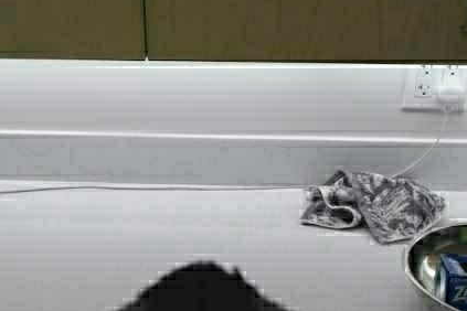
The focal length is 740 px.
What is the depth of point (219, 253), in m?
1.069
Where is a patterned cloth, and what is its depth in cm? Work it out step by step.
Location: (395, 207)
Edges: (307, 193), (436, 219)
Apparent size = √((436 - 307)² + (219 - 193)²) = 132 px
Real size ≈ 20.2 cm
Distance from the camera = focal length × real size / apparent size = 740 × 20.2 / 132 = 113.2 cm
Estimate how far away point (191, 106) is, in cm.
122.9
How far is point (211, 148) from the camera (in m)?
1.245
